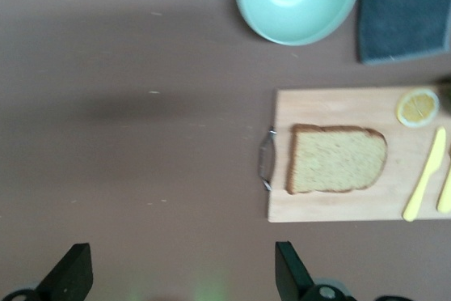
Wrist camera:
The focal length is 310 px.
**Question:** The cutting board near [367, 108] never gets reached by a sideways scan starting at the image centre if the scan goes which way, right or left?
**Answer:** left

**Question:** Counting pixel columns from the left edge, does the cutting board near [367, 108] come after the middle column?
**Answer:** yes

